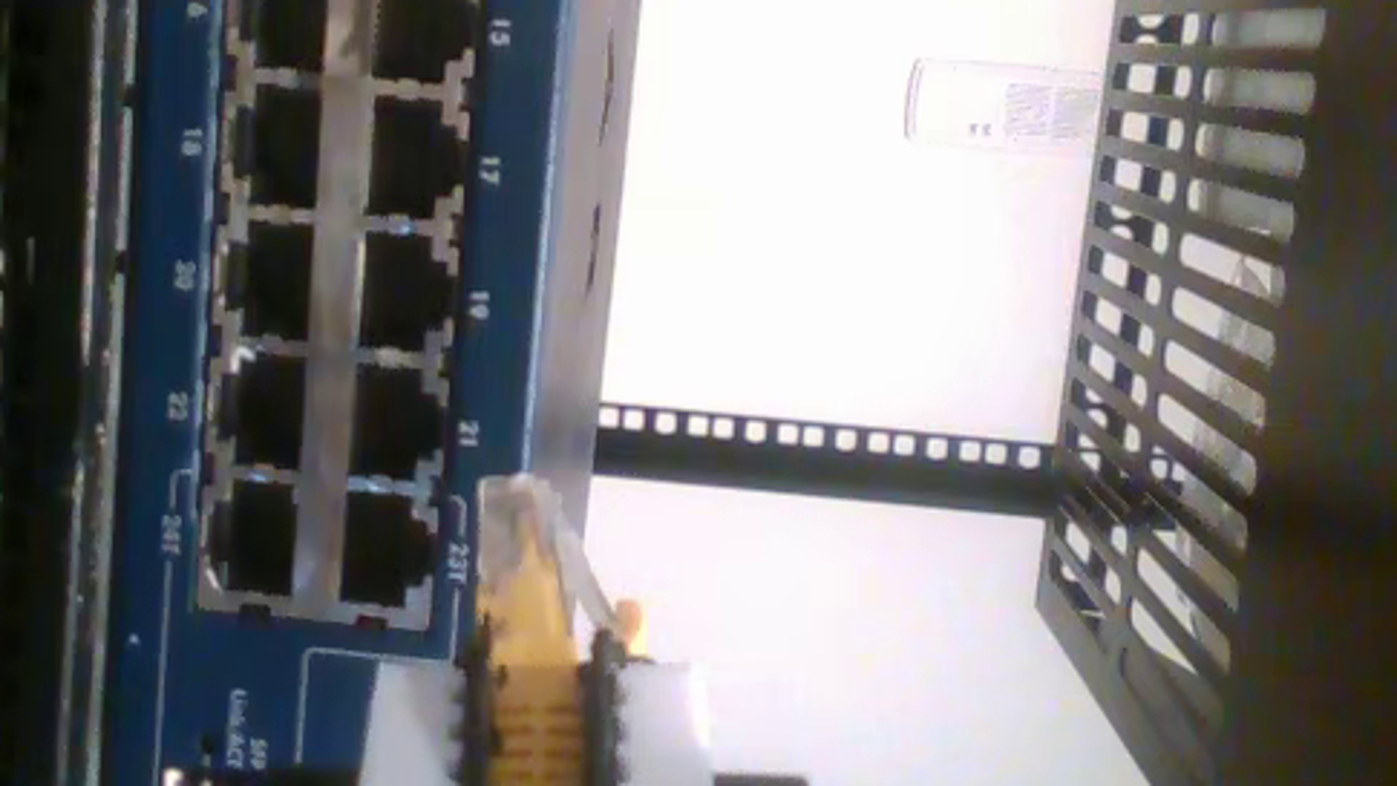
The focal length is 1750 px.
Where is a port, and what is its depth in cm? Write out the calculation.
Location: (390, 562)
Edge pixels: (385, 606), (392, 496)
Apparent size = √((392 - 385)² + (606 - 496)²) = 110 px
Actual size ≈ 1.2 cm
Depth = focal length × actual size / apparent size = 1750 × 1.2 / 110 = 19.1 cm
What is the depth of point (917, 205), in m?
2.456
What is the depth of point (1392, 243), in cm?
33.3
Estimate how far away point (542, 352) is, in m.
0.181
